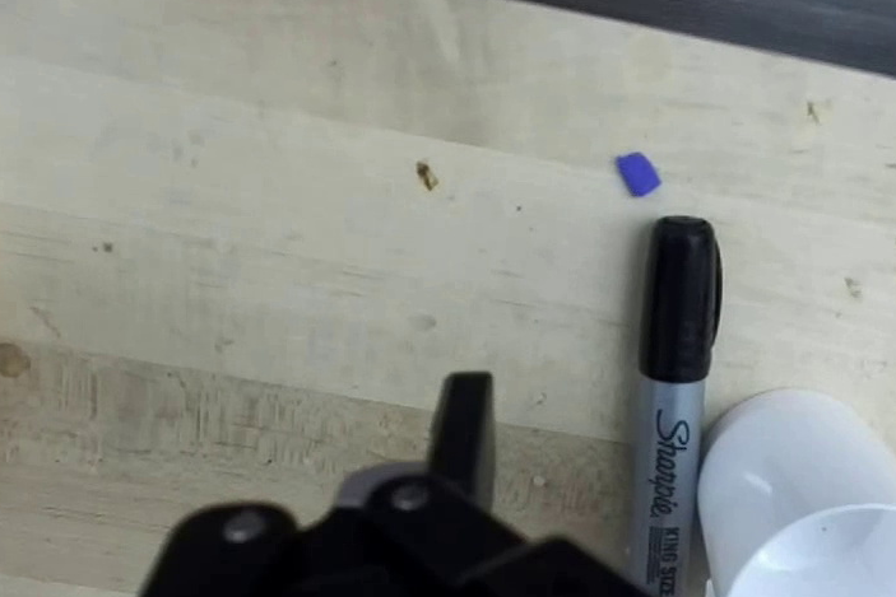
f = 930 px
I'm about to grab the black cap seen at (683, 253). How wide is it? In m, please. Answer in JSON.
=> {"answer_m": 0.023}
I'd like the real length of the black cap seen at (683, 253), please. In m, please. Answer in JSON.
=> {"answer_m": 0.051}
